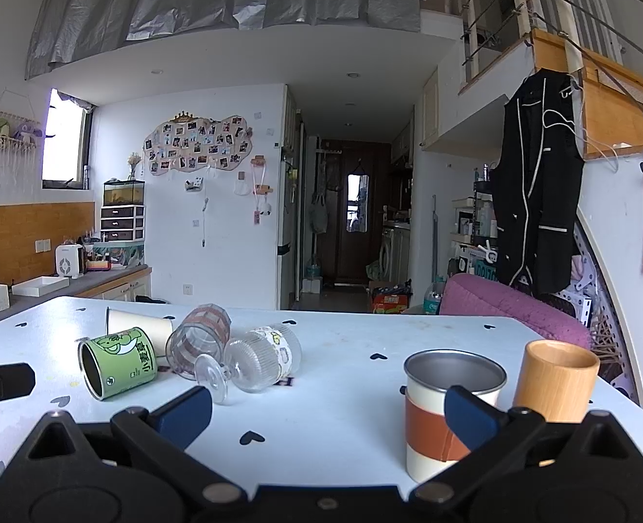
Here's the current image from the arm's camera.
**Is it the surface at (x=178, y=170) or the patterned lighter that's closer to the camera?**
Not in this picture.

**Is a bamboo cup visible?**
Yes.

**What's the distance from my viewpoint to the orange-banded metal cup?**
0.243 m.

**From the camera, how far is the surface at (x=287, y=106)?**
2.708 m.

